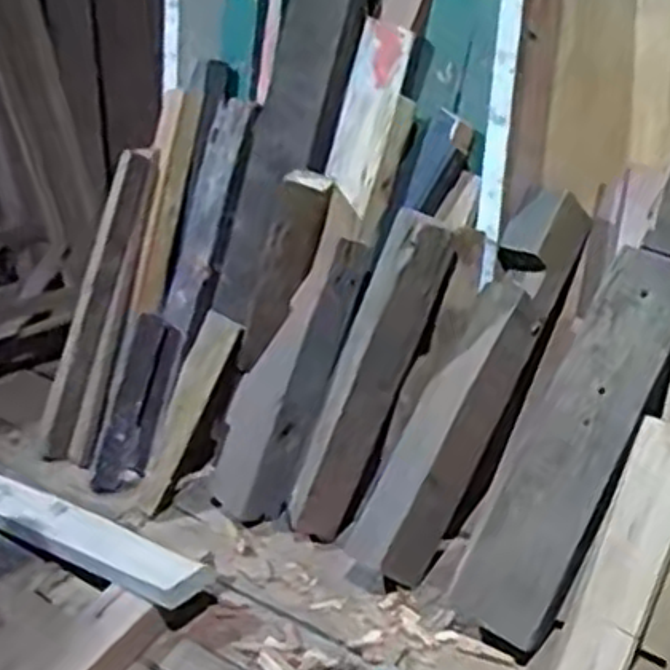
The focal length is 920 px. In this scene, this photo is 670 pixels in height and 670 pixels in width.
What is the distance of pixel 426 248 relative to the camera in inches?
57.96

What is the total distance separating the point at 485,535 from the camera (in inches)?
53.59

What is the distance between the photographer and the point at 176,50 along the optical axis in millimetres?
2009

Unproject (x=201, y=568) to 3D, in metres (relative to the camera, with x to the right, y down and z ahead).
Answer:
(-0.198, 0.361, 1.447)

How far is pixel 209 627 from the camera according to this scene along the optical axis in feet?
4.810

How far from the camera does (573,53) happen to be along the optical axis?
1.505m

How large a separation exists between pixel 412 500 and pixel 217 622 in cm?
35.8

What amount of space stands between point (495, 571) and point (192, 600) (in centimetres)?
47.9

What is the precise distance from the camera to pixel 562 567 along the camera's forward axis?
129.3cm

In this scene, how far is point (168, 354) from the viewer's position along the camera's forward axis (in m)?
1.850

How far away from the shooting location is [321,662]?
52.62 inches

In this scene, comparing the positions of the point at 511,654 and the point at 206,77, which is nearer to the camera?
the point at 511,654

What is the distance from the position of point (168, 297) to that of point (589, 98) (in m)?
0.906

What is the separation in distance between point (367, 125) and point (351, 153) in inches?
2.39

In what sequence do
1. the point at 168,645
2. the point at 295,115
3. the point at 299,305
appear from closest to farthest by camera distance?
1. the point at 168,645
2. the point at 299,305
3. the point at 295,115

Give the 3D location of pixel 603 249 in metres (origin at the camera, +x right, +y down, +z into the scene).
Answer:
(0.451, -0.142, 1.489)

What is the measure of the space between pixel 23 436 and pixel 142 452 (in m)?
0.440

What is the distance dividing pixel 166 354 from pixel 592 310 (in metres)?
0.876

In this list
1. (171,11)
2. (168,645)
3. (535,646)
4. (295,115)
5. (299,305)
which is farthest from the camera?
(171,11)

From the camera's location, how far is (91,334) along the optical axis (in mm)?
1941

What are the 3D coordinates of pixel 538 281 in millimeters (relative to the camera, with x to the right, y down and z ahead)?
(345, -89, 1510)

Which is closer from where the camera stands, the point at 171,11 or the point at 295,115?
the point at 295,115

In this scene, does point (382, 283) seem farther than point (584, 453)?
Yes
